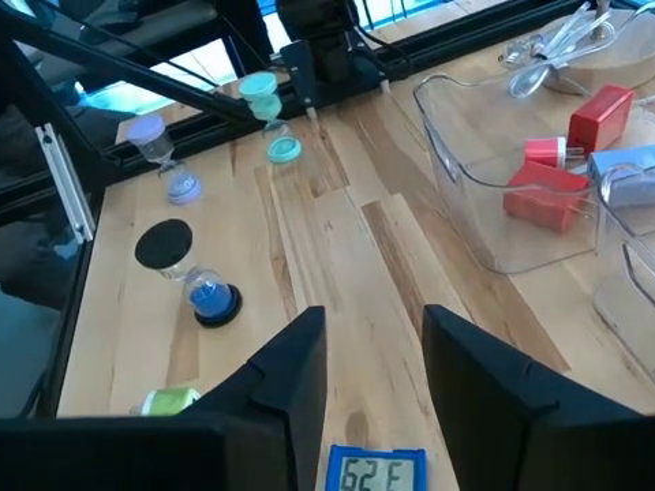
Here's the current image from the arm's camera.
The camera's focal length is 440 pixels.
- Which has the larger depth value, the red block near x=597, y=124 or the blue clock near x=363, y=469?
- the red block
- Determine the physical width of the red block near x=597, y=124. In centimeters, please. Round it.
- about 7 centimeters
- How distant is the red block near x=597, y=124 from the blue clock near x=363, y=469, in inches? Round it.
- about 14 inches
